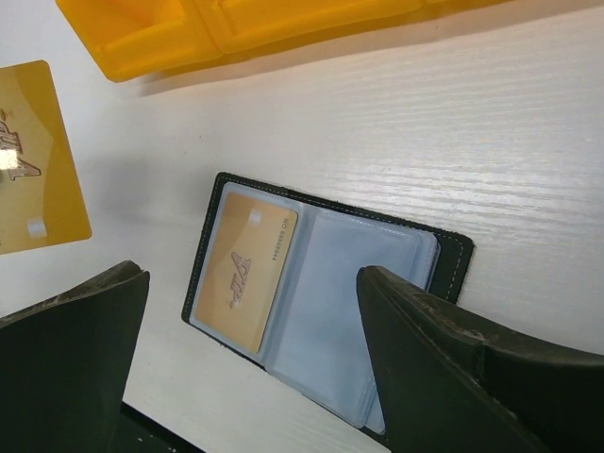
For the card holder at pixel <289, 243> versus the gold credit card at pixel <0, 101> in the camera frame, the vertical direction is down.
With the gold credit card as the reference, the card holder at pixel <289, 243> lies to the right in the picture.
